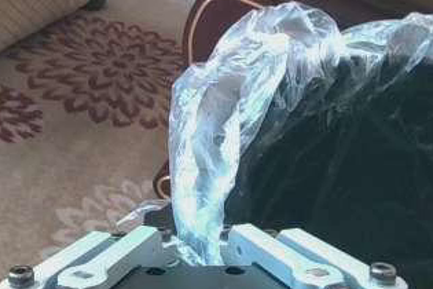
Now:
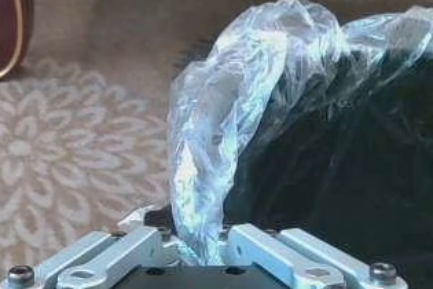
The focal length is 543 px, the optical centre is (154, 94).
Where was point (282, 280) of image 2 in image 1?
moved
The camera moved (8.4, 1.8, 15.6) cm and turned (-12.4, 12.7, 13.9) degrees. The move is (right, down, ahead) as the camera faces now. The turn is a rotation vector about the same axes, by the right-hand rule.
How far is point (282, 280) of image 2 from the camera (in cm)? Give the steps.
Match in image 1: it moved, so can't triangulate
Depth by eye: about 14.5 cm
